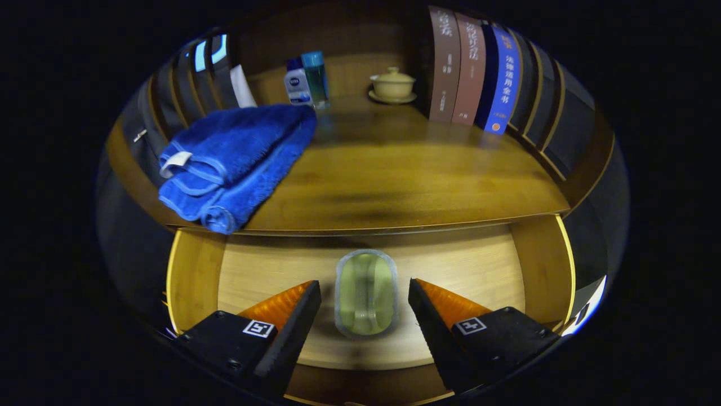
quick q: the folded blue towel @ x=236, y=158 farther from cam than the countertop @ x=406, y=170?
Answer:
No.
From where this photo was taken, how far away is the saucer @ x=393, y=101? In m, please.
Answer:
0.254 metres.
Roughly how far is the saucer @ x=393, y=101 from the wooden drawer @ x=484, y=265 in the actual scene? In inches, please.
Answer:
12.9 inches.
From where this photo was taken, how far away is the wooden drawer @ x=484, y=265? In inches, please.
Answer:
8.4 inches.
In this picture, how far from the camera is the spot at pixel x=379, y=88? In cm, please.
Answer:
24.2 centimetres.
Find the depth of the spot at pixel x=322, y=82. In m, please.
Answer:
0.238 metres.
